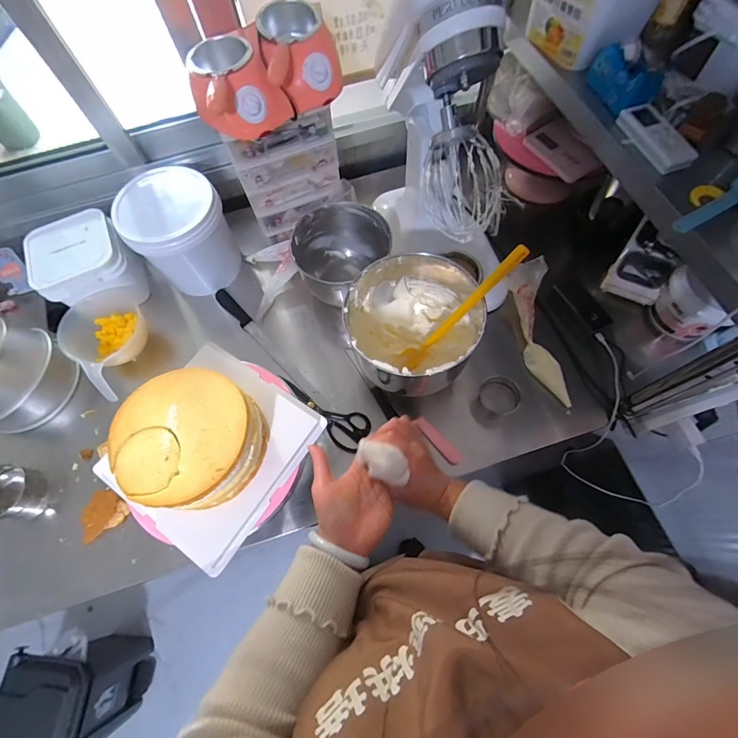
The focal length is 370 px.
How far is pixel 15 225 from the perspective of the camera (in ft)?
2.984

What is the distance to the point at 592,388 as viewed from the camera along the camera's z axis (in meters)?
0.712

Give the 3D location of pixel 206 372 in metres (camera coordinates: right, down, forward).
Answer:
(-0.232, 0.005, 0.530)

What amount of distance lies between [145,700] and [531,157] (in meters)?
1.844

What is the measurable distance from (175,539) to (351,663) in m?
0.355

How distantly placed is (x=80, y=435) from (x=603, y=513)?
1.418 m

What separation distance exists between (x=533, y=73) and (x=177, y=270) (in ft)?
2.640

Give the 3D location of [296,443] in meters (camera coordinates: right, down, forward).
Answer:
(-0.112, 0.115, 0.575)

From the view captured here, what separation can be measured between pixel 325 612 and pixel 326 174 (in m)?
0.755

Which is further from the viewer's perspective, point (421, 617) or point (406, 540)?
point (406, 540)

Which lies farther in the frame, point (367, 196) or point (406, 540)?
point (406, 540)

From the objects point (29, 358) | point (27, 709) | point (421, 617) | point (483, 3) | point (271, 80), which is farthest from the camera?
point (27, 709)

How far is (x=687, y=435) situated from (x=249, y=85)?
37.32 inches

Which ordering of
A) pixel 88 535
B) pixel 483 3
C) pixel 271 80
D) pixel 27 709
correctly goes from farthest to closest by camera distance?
pixel 27 709
pixel 88 535
pixel 271 80
pixel 483 3

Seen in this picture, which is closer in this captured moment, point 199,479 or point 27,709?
point 199,479

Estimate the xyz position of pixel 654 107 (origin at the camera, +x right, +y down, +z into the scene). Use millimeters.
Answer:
(420, -385, 546)

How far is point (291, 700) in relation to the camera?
328 mm

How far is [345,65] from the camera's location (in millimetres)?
775

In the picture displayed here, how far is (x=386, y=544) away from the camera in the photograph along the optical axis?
4.206 feet

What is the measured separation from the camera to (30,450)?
0.803 m

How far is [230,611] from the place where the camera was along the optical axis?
1.224m

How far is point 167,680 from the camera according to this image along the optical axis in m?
1.166

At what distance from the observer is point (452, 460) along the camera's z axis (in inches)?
26.87
